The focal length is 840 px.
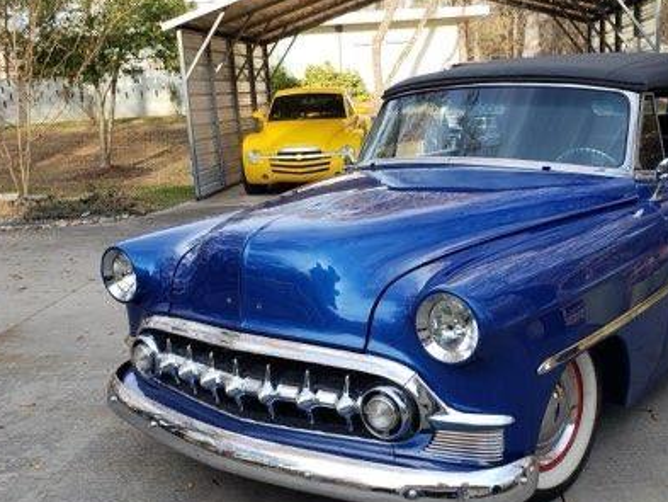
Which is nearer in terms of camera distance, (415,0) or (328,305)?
(328,305)

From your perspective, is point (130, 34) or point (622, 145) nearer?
point (622, 145)

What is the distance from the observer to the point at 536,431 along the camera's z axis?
8.94ft

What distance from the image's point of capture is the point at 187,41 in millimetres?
13163

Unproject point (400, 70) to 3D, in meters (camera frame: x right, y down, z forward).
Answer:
(1.92, -5.15, 24.35)

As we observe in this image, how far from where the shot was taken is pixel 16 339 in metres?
5.76

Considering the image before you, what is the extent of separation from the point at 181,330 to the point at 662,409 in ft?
7.97

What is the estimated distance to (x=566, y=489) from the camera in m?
3.19

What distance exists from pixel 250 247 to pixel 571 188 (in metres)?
1.40

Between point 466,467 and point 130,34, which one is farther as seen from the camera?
point 130,34

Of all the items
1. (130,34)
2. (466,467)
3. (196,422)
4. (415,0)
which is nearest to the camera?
(466,467)

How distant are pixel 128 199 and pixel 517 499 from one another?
1003cm

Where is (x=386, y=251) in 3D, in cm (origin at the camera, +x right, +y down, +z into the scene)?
(18, 0, 283)

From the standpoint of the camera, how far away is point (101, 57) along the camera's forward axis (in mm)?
15333

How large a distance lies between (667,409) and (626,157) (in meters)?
1.30

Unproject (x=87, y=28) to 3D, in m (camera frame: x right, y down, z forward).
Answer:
(-4.20, -3.78, 14.69)

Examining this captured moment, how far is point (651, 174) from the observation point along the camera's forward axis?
3.58 m

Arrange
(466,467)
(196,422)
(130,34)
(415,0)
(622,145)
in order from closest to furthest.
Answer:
(466,467), (196,422), (622,145), (130,34), (415,0)

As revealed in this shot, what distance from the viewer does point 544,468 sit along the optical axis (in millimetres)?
3063

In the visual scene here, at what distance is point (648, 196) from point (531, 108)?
0.72 m

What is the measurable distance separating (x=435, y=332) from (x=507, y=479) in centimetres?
51

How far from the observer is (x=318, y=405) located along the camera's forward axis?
8.90 feet

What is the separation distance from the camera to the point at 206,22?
43.8 feet
